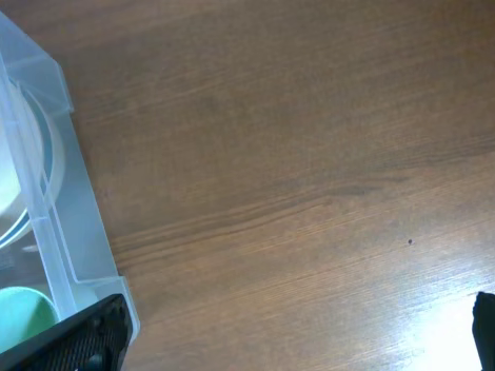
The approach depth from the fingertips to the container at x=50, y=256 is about 146 millimetres.
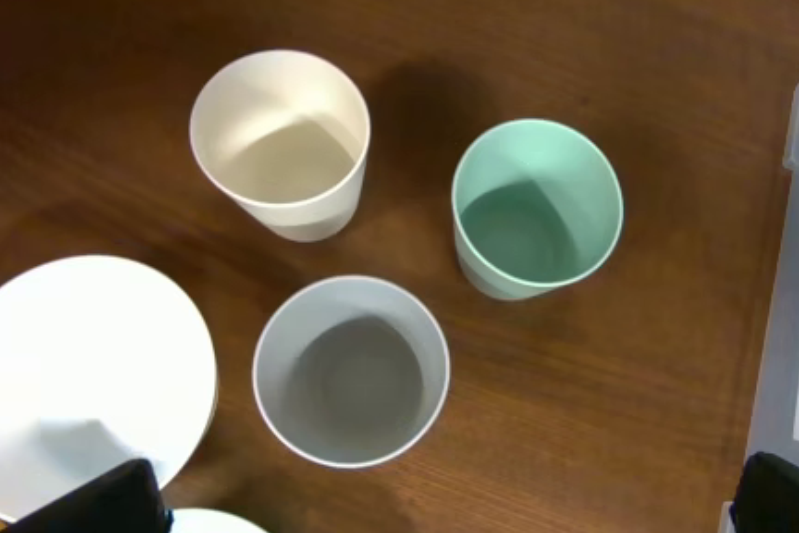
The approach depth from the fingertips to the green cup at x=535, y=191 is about 248 millimetres.
